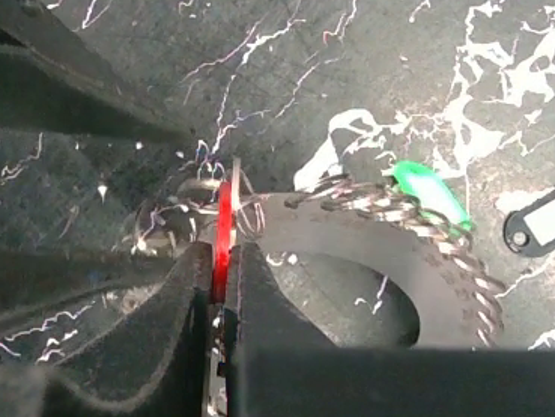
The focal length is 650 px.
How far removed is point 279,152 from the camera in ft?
0.987

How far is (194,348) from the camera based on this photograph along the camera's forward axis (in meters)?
0.095

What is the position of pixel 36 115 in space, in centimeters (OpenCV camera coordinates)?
(-7.6, -2.9, 20.1)

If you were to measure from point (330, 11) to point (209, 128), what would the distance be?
7.7 centimetres

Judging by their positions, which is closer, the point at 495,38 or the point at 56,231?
the point at 495,38

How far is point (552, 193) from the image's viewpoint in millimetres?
281

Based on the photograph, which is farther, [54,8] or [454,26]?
[54,8]

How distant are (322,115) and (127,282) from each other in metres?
0.139

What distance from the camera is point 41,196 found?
1.053ft

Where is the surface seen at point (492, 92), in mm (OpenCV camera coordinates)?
(94, -51, 285)

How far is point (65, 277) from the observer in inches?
6.58

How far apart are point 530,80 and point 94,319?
23.0 centimetres

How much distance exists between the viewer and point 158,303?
104mm

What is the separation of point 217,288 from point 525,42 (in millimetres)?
215

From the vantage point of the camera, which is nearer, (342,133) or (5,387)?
(5,387)

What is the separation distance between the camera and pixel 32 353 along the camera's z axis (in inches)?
12.78

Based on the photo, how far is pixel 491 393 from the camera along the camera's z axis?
0.110 ft

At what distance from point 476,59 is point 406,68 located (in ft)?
0.098

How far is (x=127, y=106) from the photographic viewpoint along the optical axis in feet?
0.651

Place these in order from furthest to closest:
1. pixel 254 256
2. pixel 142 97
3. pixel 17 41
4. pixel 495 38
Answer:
1. pixel 495 38
2. pixel 142 97
3. pixel 17 41
4. pixel 254 256

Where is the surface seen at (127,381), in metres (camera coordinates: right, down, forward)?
(-0.017, 0.019, 0.073)

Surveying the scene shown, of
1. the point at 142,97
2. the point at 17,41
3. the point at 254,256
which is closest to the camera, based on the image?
the point at 254,256

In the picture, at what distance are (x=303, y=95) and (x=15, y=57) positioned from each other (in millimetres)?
155
